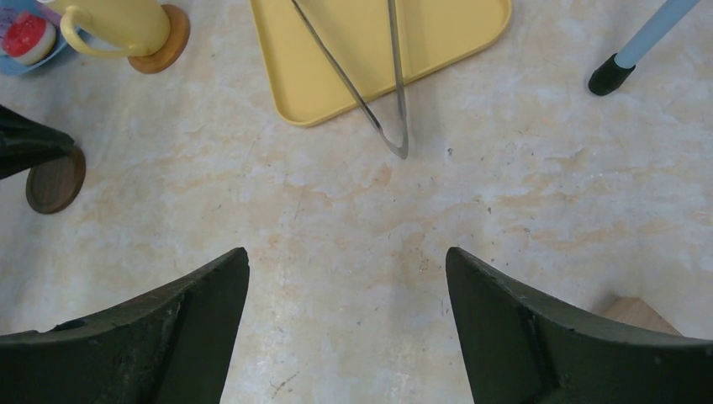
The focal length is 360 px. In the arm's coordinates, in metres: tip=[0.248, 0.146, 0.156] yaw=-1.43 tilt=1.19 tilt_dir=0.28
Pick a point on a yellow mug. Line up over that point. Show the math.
Yellow mug: at (129, 23)
Where the gripper would land: (411, 283)
Offset right in the picture ≈ -0.271 m
Offset up in the picture ≈ 0.266 m
Picture right, in the arm's axes = (cos(yaw), sin(yaw)) = (cos(-1.43), sin(-1.43)) = (0.140, -0.990)
Picture up, in the arm's axes = (-sin(yaw), cos(yaw)) = (0.990, 0.140)
Move = offset right × picture right + offset up × picture up = -0.271 × (0.140, -0.990) + 0.266 × (0.990, 0.140) = (0.225, 0.306) m
Goal = tip + move = (0.248, 0.146) + (0.225, 0.306) = (0.473, 0.452) m
Length of the move = √(0.225² + 0.306²) = 0.380 m
Lined up to begin with (within 0.02 m)? 0.380 ≥ 0.02, so no
